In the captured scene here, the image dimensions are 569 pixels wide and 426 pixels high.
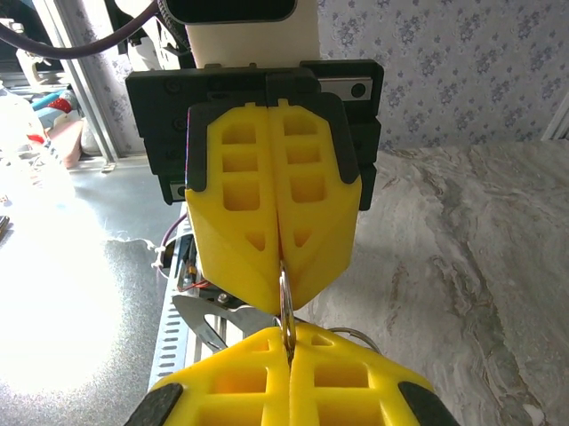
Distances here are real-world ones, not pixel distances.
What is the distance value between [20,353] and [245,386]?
50.0 cm

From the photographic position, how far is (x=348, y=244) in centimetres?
10.3

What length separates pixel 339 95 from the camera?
147mm

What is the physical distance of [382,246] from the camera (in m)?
0.549

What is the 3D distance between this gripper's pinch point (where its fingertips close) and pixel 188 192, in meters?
0.050

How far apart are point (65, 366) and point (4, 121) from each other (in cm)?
38.5

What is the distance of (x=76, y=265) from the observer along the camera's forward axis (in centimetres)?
52.9

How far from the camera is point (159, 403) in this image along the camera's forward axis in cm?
5.9

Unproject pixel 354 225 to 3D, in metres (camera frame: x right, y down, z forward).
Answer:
(0.020, 0.004, 0.102)

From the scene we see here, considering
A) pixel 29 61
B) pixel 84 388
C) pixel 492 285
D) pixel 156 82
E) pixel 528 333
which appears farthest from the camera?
pixel 29 61

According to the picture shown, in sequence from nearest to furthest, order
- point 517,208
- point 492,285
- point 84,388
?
point 84,388 → point 492,285 → point 517,208

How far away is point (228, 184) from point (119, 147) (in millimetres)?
737

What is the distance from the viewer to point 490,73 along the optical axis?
714 millimetres

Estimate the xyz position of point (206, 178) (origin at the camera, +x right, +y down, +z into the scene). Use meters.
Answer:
(-0.022, -0.010, 0.099)

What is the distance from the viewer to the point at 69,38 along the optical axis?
57.6 centimetres

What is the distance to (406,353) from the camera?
0.420 metres

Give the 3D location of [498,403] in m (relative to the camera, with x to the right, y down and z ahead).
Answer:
(0.234, 0.209, 0.378)

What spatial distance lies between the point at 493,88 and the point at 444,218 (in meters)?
0.362

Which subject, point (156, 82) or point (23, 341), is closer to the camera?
point (156, 82)

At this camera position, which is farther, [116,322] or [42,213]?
[42,213]

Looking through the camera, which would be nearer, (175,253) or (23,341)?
(23,341)

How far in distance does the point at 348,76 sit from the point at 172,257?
465 millimetres

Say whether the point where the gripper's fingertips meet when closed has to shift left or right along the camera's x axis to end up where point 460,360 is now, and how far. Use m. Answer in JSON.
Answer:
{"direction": "right", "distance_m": 0.208}

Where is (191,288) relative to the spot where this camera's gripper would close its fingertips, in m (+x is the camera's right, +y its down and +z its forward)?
(-0.134, 0.071, 0.396)

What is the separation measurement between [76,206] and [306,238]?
0.662 meters

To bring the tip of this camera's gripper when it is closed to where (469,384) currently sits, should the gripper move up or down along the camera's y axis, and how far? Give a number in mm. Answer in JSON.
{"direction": "down", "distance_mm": 160}

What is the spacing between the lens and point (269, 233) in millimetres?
91
